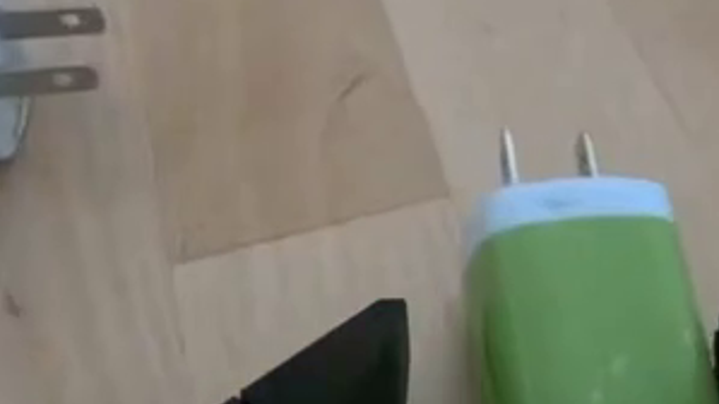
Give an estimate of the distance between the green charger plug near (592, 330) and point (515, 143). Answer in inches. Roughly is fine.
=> 2 inches
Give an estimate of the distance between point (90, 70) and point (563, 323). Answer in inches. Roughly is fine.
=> 4 inches
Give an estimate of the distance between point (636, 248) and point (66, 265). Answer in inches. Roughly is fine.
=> 4 inches
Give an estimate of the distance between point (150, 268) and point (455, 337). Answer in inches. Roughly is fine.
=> 2 inches
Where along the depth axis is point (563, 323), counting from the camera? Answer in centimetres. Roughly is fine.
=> 9 centimetres from the camera.
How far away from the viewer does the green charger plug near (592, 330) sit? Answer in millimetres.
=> Estimated at 94 millimetres.
